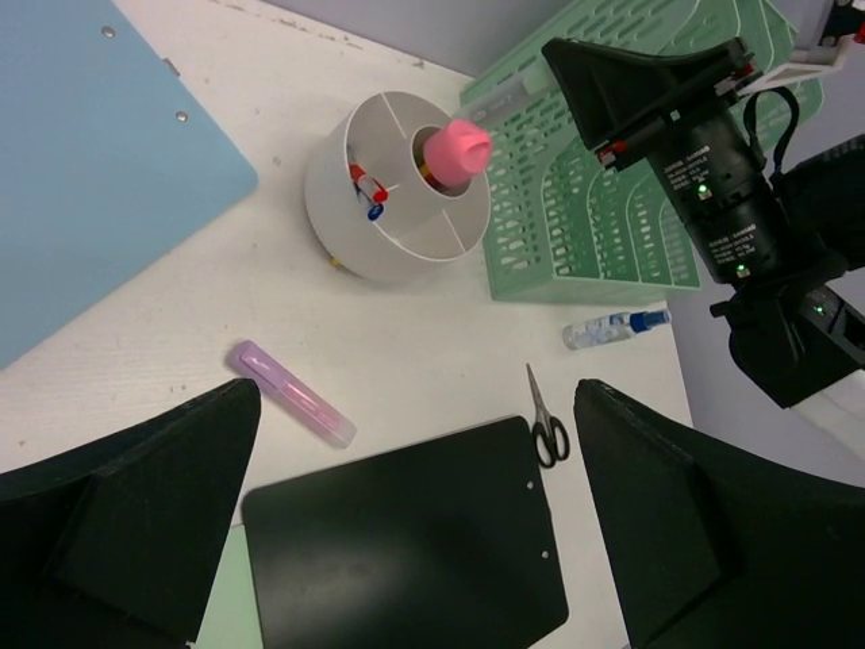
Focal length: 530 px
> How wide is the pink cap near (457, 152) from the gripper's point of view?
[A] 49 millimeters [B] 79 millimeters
A
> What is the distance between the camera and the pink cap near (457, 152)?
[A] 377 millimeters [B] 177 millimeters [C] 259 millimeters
A
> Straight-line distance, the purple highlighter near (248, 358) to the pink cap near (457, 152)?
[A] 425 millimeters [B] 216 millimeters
B
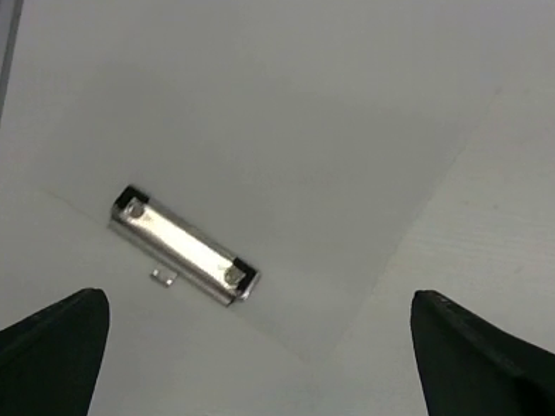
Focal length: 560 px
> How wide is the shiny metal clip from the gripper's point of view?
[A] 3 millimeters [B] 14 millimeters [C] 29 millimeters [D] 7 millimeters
C
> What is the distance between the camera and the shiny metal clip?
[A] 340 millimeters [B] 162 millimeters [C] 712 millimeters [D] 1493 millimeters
A
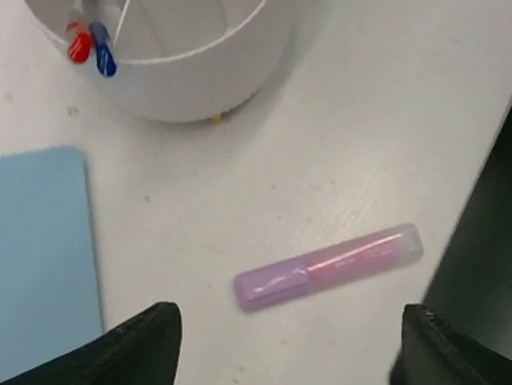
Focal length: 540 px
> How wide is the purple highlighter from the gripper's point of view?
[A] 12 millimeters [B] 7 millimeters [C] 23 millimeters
C
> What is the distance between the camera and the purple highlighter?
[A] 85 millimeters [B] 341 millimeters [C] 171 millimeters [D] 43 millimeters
B
